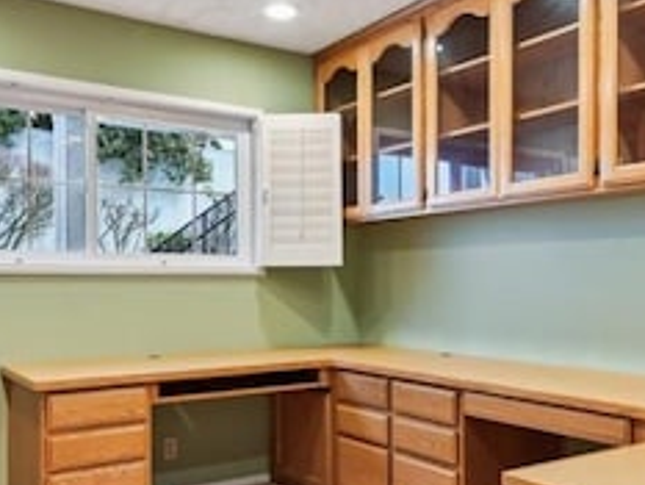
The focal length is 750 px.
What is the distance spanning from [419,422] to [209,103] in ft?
6.72

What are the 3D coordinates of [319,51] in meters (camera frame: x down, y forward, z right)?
(-1.13, 4.51, -0.02)

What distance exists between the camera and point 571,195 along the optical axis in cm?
300

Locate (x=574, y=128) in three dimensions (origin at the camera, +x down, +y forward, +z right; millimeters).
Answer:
(-439, 2964, 990)

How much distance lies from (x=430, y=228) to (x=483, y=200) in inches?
31.7

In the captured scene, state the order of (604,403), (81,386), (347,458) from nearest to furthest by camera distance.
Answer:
(604,403) < (81,386) < (347,458)

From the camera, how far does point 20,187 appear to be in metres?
3.66

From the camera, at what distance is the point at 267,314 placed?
4.28 metres

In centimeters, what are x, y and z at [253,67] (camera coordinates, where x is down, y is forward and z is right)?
(-99, 433, -40)

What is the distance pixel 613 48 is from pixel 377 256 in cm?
206

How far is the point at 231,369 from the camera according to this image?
11.2 feet

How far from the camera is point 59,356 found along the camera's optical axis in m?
3.59

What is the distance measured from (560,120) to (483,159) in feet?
1.40

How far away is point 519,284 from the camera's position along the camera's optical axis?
11.8 ft

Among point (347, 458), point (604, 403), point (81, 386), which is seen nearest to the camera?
point (604, 403)

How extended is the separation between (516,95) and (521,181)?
14.9 inches

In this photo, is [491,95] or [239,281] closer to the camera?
[491,95]

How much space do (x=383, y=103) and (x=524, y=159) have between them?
1093 millimetres

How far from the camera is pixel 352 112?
428 centimetres

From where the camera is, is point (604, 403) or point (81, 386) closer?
point (604, 403)

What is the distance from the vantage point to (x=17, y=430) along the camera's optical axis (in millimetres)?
3282

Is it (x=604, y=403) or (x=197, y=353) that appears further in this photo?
(x=197, y=353)

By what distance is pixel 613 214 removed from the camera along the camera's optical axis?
3.19 m
